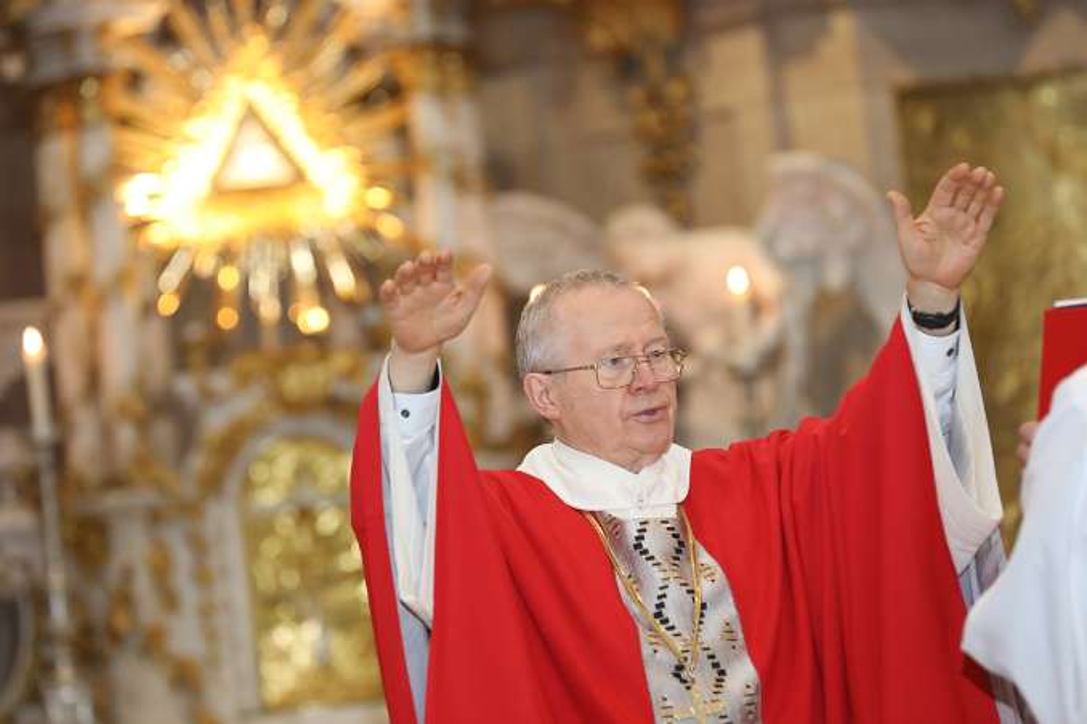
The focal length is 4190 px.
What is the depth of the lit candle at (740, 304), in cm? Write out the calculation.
Edges: (733, 265), (745, 334)
Physical size ≈ 30.1 cm
Size in the image = sqrt((745 - 733)^2 + (334 - 265)^2) = 70 px
Distance = focal length * physical size / size in the image = 4190 * 30.1 / 70 = 1801.7 cm
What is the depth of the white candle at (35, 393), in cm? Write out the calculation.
Edges: (32, 325), (42, 446)
Physical size ≈ 39.1 cm
Size in the image = sqrt((42 - 32)^2 + (446 - 325)^2) = 121 px
Distance = focal length * physical size / size in the image = 4190 * 39.1 / 121 = 1354.0 cm
